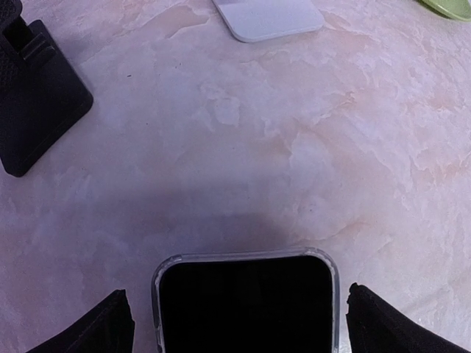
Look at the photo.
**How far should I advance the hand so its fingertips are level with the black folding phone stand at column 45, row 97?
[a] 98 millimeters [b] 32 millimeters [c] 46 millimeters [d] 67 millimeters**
d

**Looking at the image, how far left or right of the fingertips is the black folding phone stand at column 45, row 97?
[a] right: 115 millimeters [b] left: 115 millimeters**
b

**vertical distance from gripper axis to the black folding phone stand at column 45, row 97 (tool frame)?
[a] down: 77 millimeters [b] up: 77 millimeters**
b

